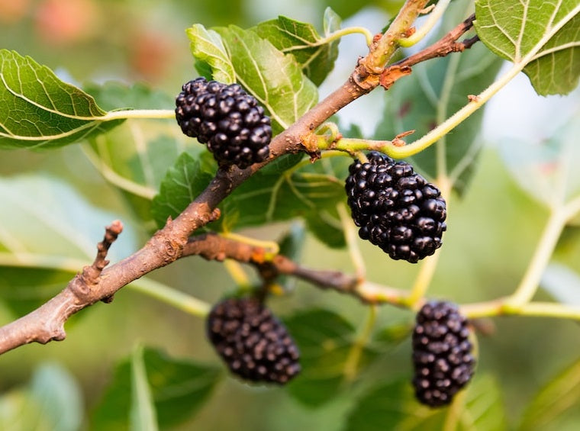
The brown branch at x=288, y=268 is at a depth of 248 mm.
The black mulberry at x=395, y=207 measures 16 mm across.
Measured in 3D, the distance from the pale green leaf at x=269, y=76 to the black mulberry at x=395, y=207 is 38 mm.
